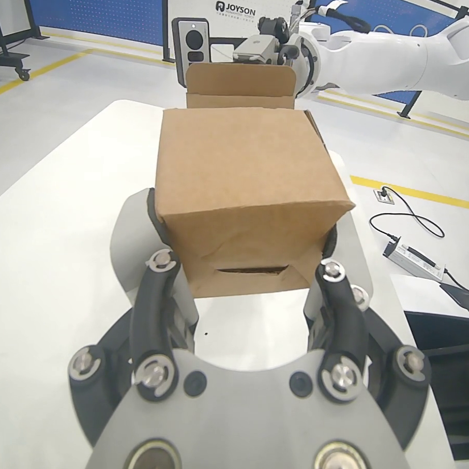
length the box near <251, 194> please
13.8 centimetres
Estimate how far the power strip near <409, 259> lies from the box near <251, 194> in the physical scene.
134.5 centimetres
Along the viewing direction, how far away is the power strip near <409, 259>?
117.8 centimetres
